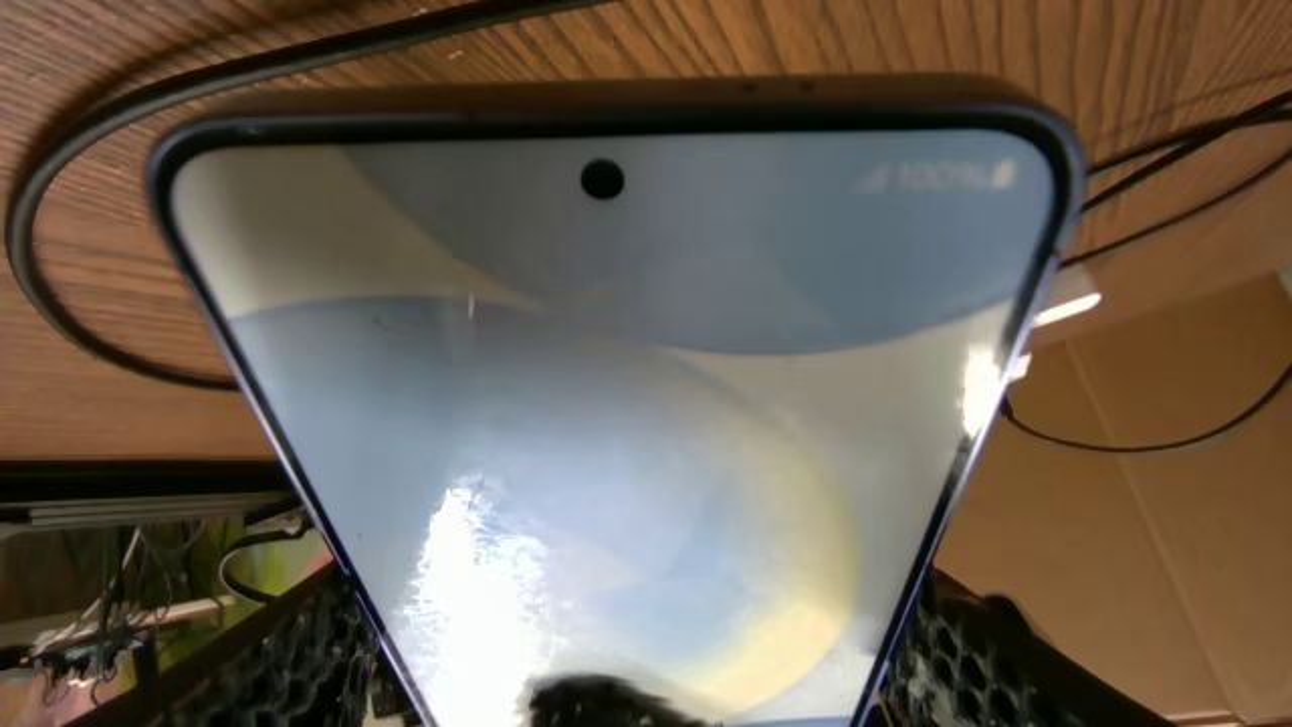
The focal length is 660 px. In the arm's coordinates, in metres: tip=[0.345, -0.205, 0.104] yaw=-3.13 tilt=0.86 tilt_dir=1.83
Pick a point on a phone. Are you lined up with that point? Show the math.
Phone: pixel (620, 314)
Going straight down, the gripper lands at: (641, 597)
Offset right in the image ~ 0.006 m, ignoring height (the point only appears left of the landing spot because of the viewpoint)
Offset up in the image ~ 0.040 m
Image right, in the arm's axes = (cos(yaw), sin(yaw)) = (cos(-3.13), sin(-3.13)) = (-1.000, -0.012)
Image up, in the arm's axes = (-sin(yaw), cos(yaw)) = (0.012, -1.000)
Move = offset right * image right + offset up * image up = 0.006 * (-1.000, -0.012) + 0.040 * (0.012, -1.000) = (-0.006, -0.040) m
Goal = tip + move = (0.345, -0.205) + (-0.006, -0.040) = (0.339, -0.245) m
Distance to move = sqrt((-0.006)**2 + (-0.040)**2) = 0.040 m
Lined up (within 0.02 m)? 0.040 >= 0.02, so no
